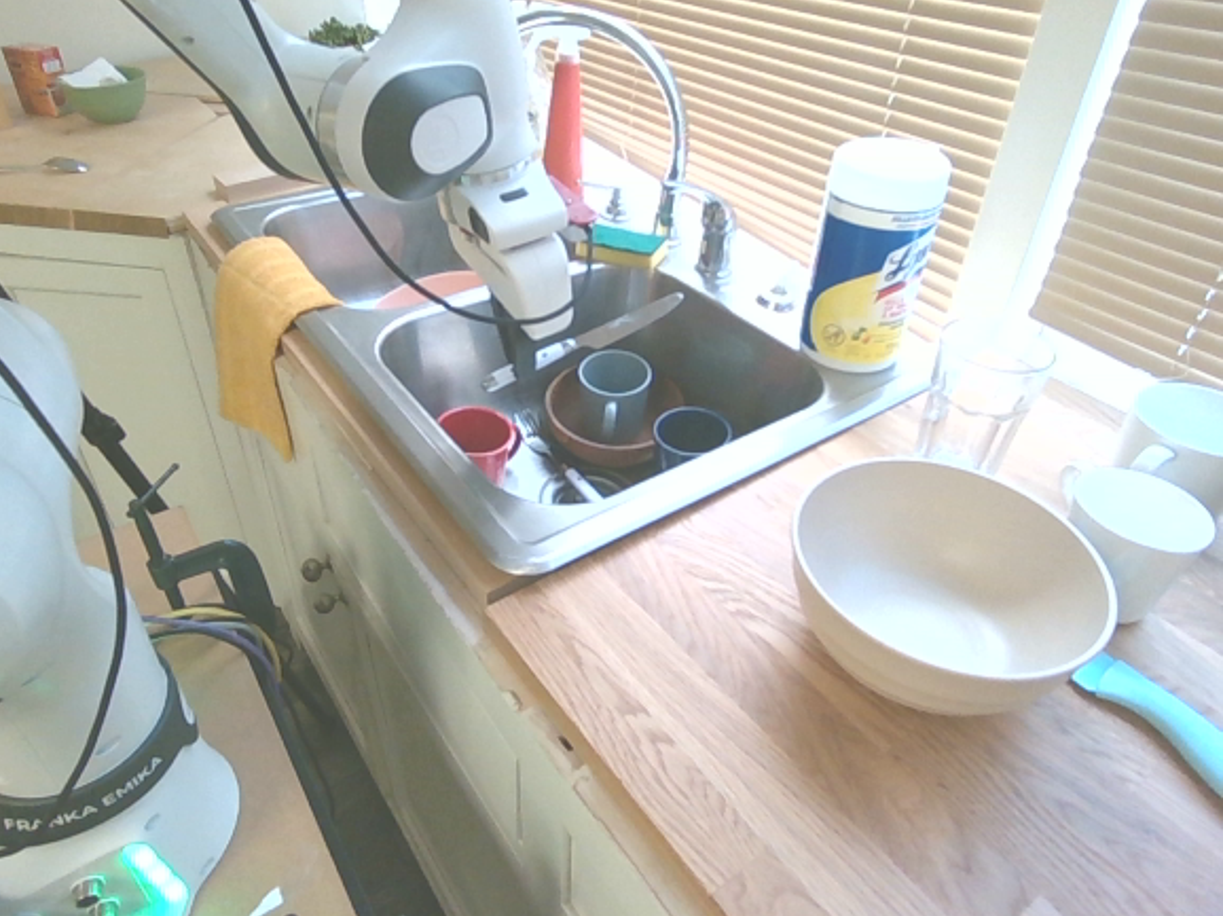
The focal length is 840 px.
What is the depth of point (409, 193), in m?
0.556
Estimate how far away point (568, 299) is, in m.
0.655
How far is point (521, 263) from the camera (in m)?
0.631
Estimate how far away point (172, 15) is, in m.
0.488
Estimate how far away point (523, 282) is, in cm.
63.4
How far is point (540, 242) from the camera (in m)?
0.639
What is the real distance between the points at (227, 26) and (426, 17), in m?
0.126
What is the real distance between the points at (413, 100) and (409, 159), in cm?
3.6
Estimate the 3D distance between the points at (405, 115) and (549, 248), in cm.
15.7
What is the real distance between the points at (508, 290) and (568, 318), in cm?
5.5
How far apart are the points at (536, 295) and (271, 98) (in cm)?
22.9
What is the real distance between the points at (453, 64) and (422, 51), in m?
0.022
